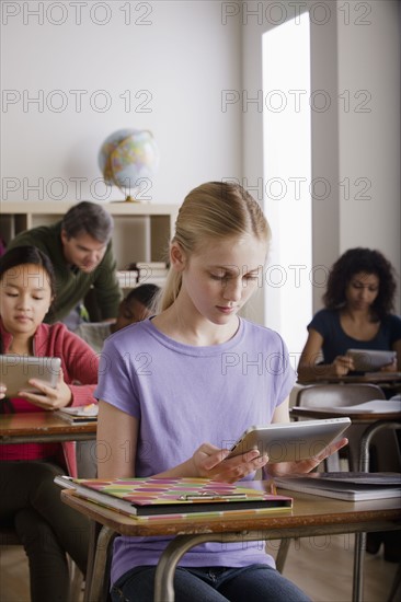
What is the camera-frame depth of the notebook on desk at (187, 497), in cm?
134.0
